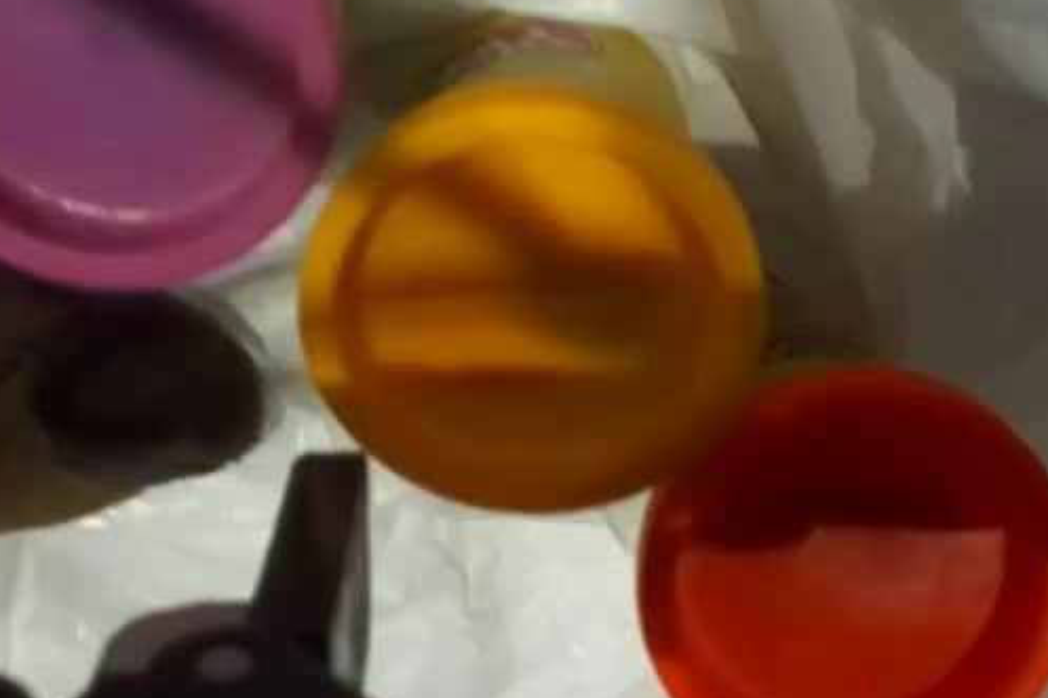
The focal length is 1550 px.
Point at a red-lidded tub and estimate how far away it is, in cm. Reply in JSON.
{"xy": [857, 580], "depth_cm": 18.6}
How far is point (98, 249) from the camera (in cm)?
16.6
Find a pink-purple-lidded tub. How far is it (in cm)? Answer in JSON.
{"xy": [91, 45], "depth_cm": 16.0}
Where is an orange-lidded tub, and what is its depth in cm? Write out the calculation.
Location: (532, 296)
Edges: (386, 128), (701, 437)
Size in the image = √((701 - 386)² + (437 - 128)²) = 441 px
True size ≈ 5.0 cm
Depth = focal length × true size / size in the image = 1550 × 5.0 / 441 = 17.6 cm
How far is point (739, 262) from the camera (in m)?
0.167
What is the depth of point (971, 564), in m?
0.184
